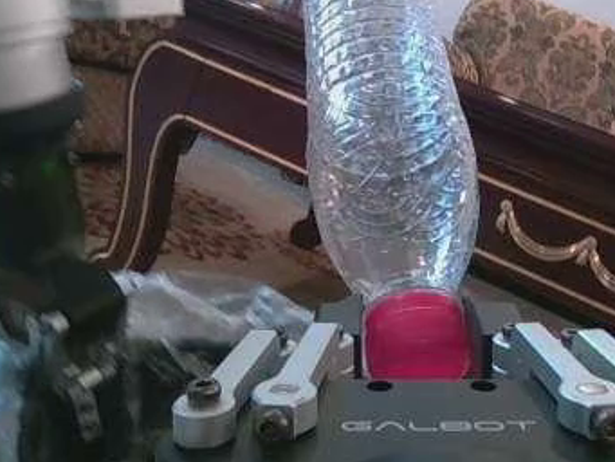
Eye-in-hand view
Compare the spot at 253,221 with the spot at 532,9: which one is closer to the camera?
spot at 253,221

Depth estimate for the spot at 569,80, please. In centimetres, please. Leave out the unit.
253

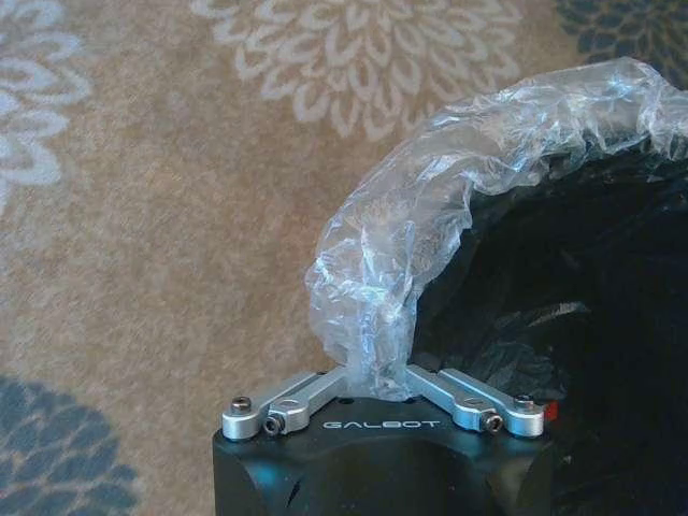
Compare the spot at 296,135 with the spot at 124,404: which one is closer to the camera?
spot at 124,404

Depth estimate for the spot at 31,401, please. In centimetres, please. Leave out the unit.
36

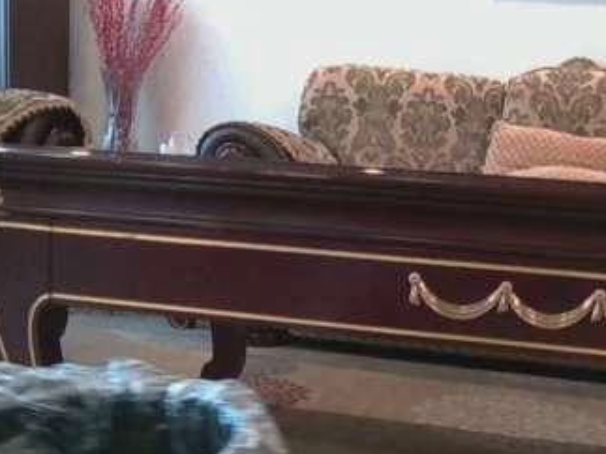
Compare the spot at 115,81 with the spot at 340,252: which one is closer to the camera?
spot at 340,252

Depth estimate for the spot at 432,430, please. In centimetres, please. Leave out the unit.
150

